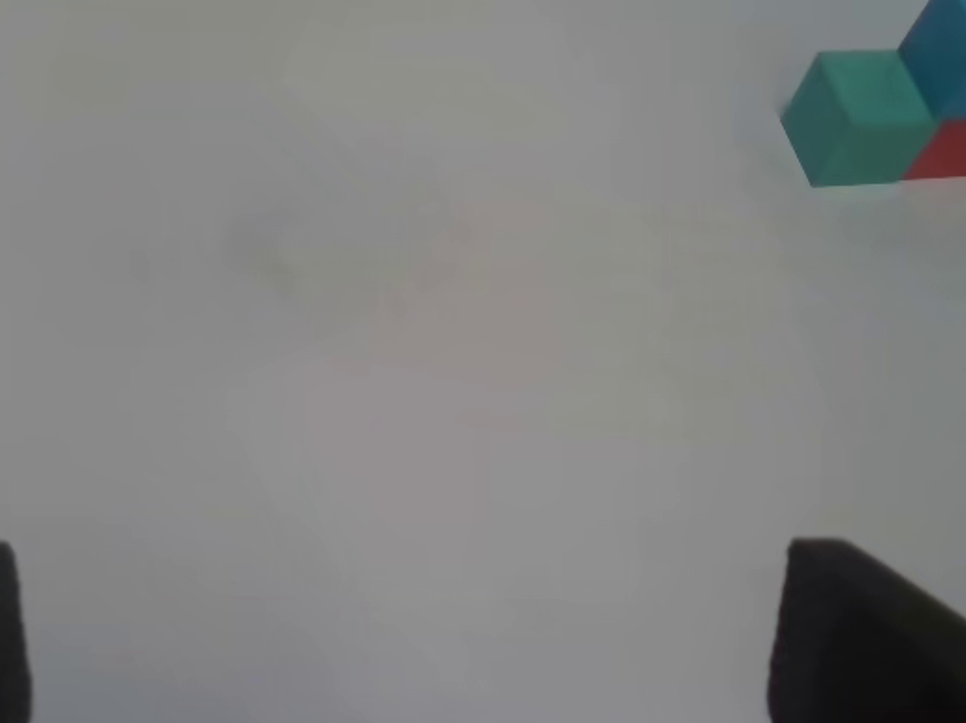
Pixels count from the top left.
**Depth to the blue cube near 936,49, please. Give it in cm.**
45.4 centimetres

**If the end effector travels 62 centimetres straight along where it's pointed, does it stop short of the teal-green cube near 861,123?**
no

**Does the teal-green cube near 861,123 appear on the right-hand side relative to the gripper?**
yes

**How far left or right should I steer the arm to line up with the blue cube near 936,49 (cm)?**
right 21.8 centimetres

